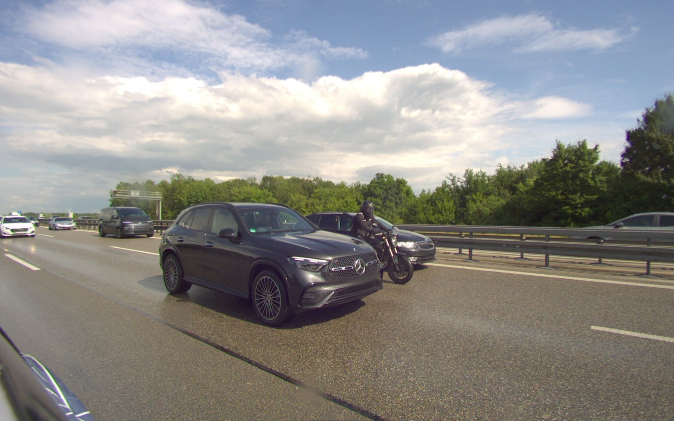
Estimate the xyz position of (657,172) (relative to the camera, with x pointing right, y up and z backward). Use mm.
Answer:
(25377, 2793, -27283)

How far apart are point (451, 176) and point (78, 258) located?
54.9 m

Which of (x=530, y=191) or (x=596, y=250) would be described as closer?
(x=596, y=250)

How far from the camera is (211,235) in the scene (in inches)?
213

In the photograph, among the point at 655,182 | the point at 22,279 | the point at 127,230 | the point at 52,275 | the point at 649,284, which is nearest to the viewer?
the point at 649,284

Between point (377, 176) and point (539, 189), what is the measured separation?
4162 cm

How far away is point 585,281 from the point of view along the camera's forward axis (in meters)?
7.25

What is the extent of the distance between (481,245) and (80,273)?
10.7 meters

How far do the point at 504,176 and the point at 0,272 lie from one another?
2355 inches

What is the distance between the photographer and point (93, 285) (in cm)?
748

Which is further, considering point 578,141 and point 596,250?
point 578,141

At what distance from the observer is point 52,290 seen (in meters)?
6.93

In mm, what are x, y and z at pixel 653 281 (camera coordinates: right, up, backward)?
(6523, -1414, -7099)

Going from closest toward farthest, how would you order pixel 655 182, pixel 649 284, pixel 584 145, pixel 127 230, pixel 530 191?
pixel 649 284 < pixel 127 230 < pixel 655 182 < pixel 584 145 < pixel 530 191

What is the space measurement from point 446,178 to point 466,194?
165 inches

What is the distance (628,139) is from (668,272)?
31392 millimetres

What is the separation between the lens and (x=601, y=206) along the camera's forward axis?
2862 centimetres

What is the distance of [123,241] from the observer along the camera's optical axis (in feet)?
66.3

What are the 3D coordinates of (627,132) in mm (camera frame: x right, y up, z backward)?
(26852, 6767, -31774)

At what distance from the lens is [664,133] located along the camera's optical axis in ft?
86.4

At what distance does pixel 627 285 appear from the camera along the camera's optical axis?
6.71 meters

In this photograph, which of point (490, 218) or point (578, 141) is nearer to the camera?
point (578, 141)

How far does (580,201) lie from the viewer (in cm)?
2836
